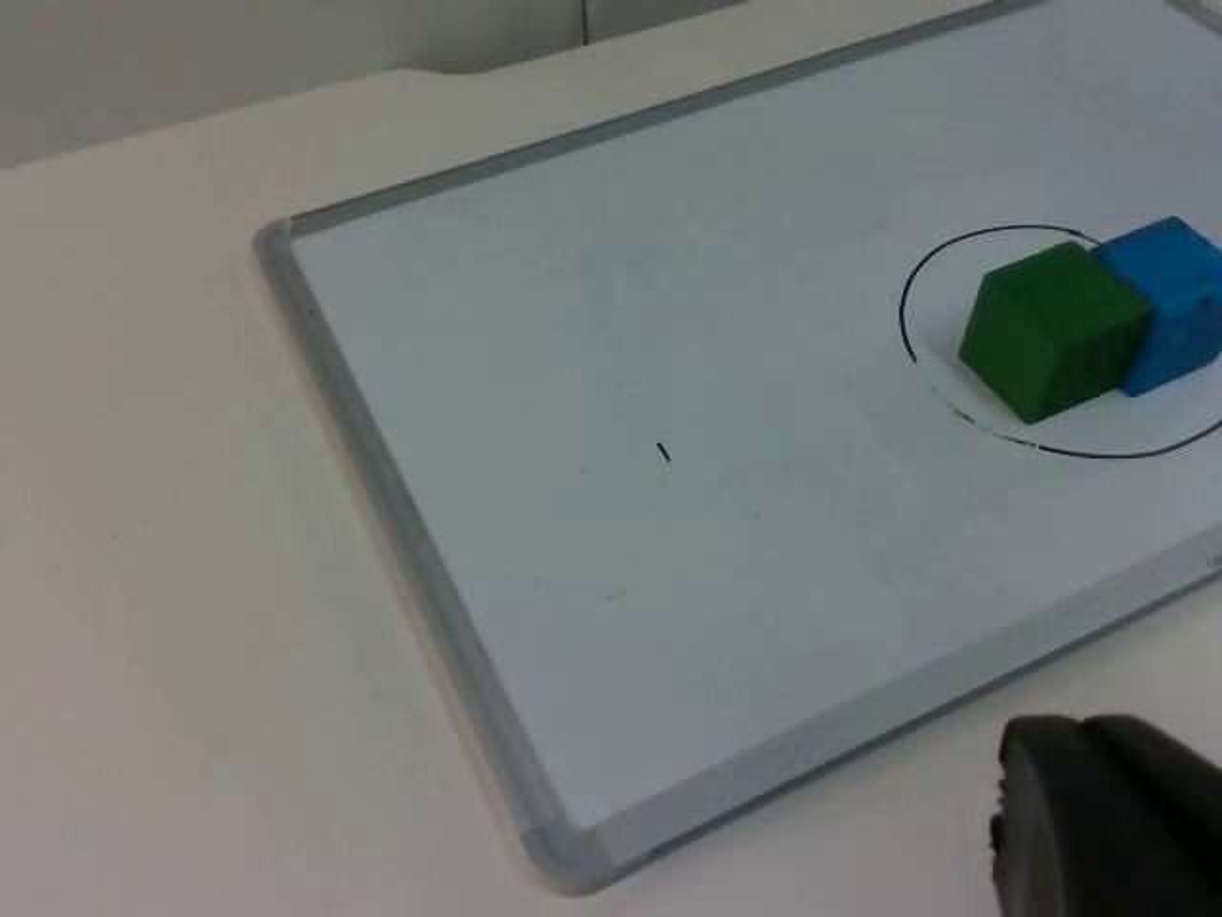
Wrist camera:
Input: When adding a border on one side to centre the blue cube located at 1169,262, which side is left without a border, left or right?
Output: Left.
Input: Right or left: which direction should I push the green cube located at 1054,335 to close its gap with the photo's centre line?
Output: Left.
